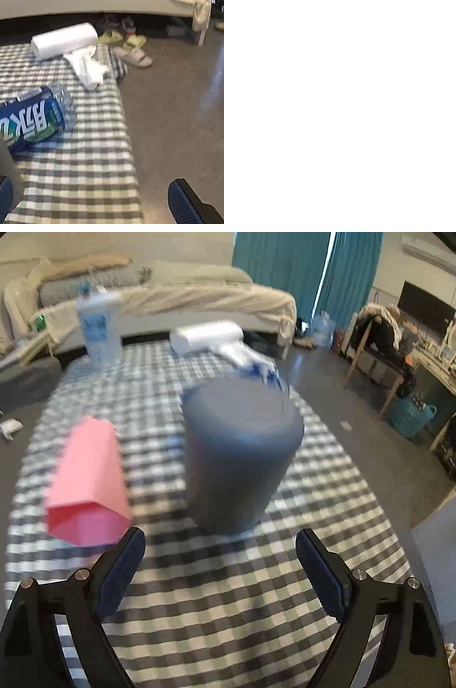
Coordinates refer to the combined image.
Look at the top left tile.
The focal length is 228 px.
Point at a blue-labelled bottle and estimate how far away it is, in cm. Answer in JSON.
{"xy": [32, 121], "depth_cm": 27.8}
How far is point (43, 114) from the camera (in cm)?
28.2
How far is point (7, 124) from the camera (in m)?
0.265
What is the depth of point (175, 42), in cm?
168.4
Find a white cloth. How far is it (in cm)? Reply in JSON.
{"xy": [89, 67], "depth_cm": 41.0}
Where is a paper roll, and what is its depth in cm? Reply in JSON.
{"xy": [63, 41], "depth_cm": 47.1}
